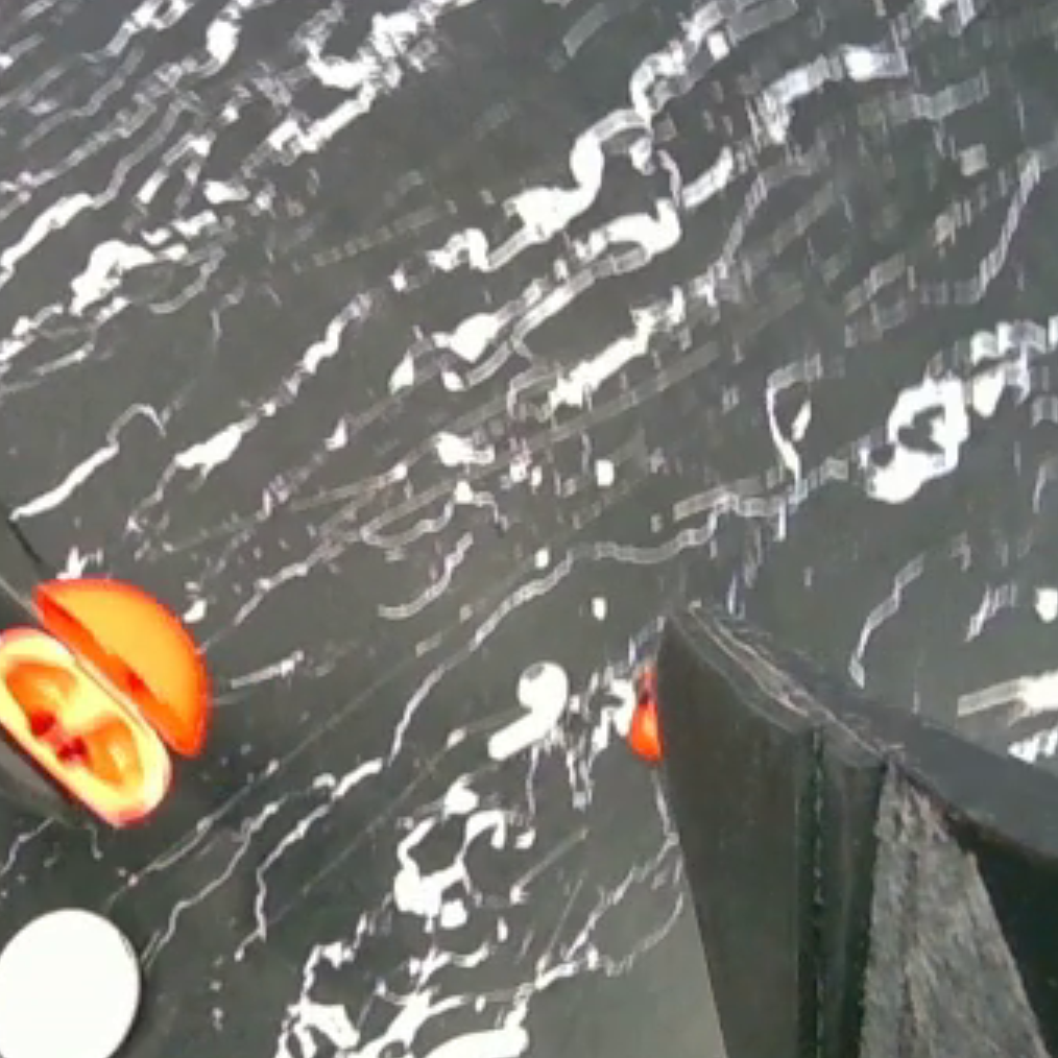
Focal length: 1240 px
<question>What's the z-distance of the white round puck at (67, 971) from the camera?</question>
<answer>~15 in.</answer>
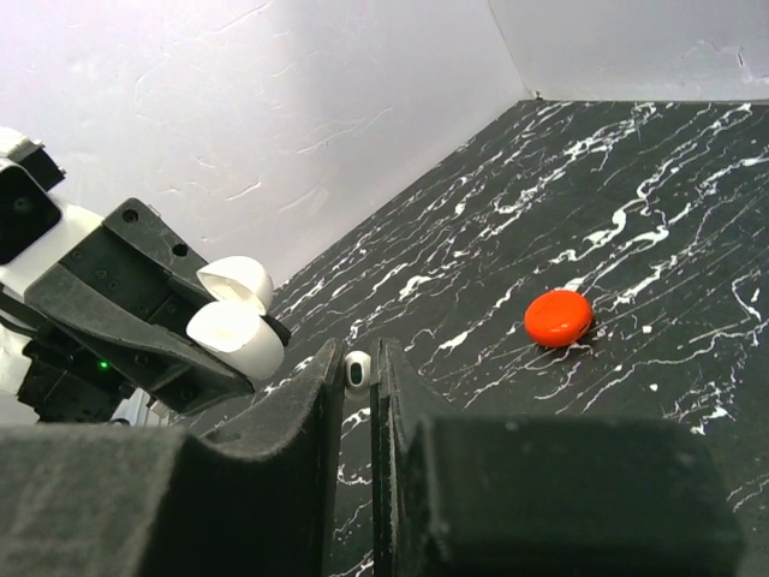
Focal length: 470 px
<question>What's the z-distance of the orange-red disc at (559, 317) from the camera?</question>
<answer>~14 in.</answer>
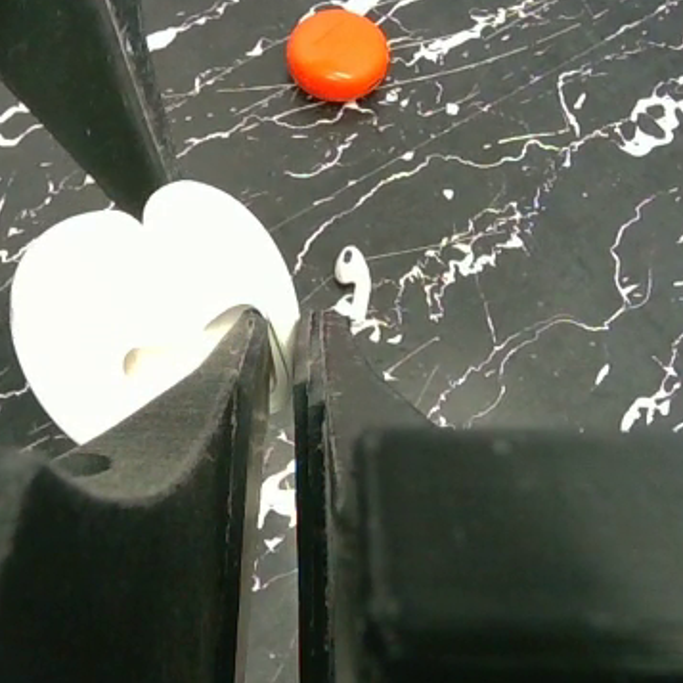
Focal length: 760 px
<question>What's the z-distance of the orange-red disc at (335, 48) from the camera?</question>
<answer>~14 in.</answer>
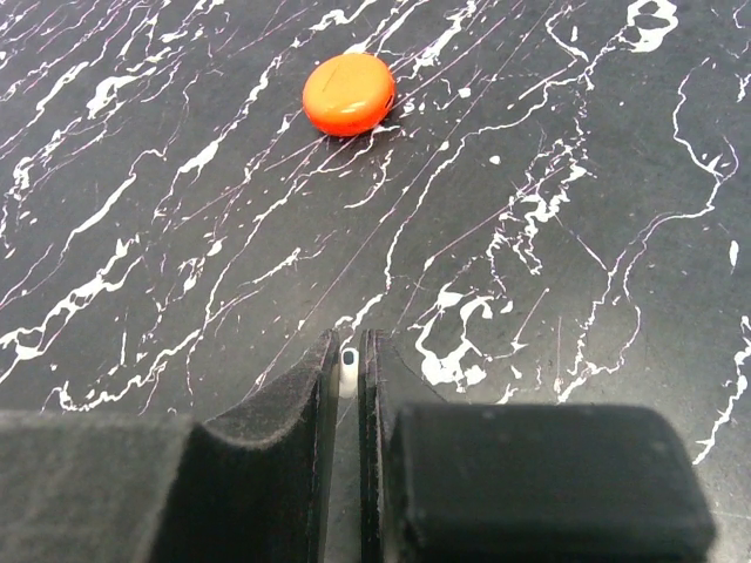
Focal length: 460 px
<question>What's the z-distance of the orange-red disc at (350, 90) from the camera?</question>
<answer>~9 in.</answer>
